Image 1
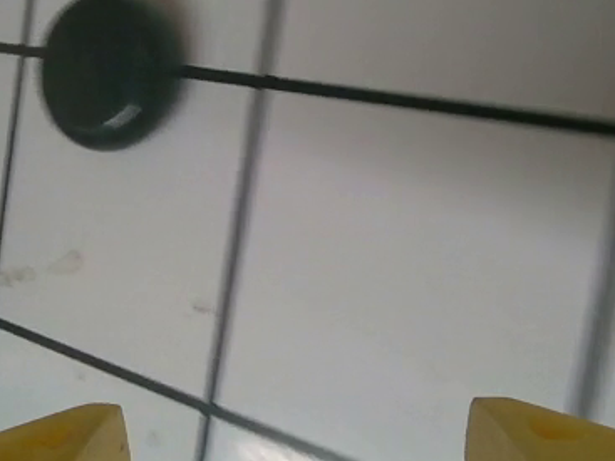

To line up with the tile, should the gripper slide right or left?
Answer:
right
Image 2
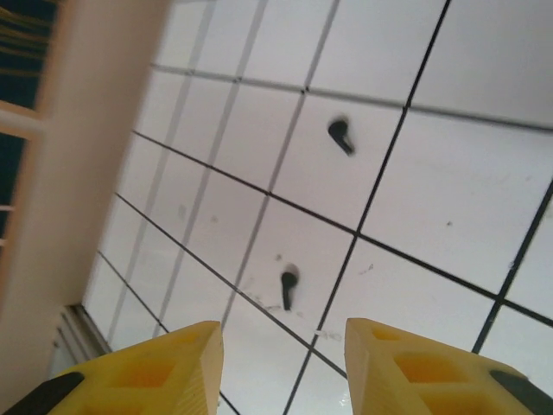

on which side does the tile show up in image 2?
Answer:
right
